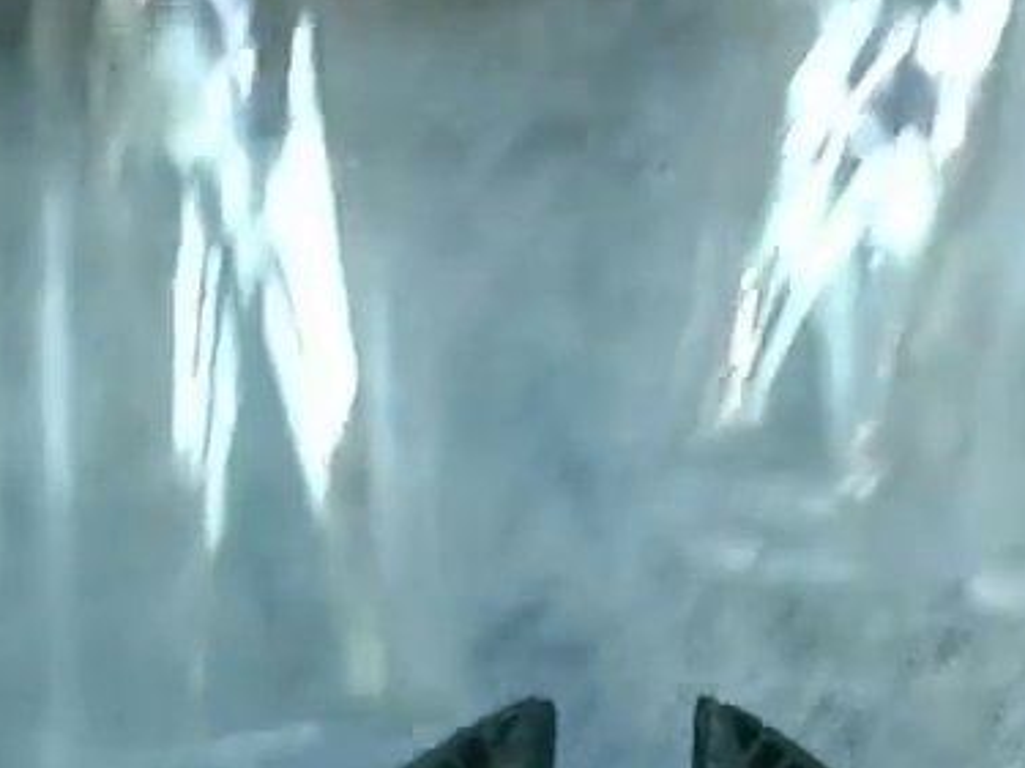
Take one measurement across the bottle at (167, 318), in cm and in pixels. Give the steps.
Real size: about 4.1 cm
Edge pixels: (41, 323), (383, 310)
Size in pixels = sqrt((383 - 41)^2 + (323 - 310)^2) = 342 px
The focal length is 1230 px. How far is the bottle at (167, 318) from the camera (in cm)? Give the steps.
Depth = focal length * real size / size in pixels = 1230 * 4.1 / 342 = 14.7 cm
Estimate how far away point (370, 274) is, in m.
0.15
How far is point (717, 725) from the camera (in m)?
0.12
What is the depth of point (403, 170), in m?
0.16
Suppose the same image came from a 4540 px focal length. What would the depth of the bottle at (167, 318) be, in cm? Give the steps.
Depth = focal length * real size / size in pixels = 4540 * 4.1 / 342 = 54.4 cm
